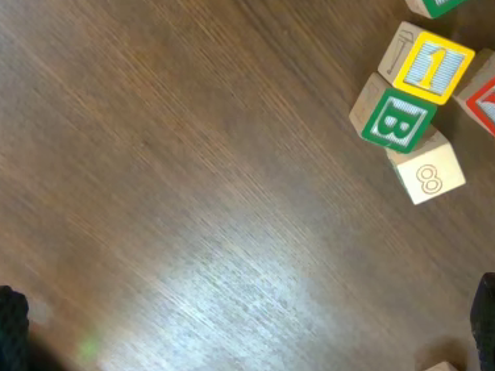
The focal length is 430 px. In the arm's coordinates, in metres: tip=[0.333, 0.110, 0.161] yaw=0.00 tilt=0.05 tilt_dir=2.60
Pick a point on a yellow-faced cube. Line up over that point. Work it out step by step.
Yellow-faced cube: at (424, 63)
Spot straight below the gripper: (248, 93)
Error right in the picture ≈ 0.086 m
Error up in the picture ≈ 0.026 m
Picture right, in the arm's axes = (cos(yaw), sin(yaw)) = (cos(0.00), sin(0.00)) = (1.000, 0.000)
Picture up, in the arm's axes = (-sin(yaw), cos(yaw)) = (0.000, 1.000)
Move = error right × picture right + error up × picture up = 0.086 × (1.000, 0.000) + 0.026 × (0.000, 1.000) = (0.086, 0.026) m
New position = tip + move = (0.333, 0.110) + (0.086, 0.026) = (0.419, 0.136) m
Distance to move = √(0.086² + 0.026²) = 0.090 m
Lined up before moving (within 0.02 m)? 0.090 ≥ 0.02, so no
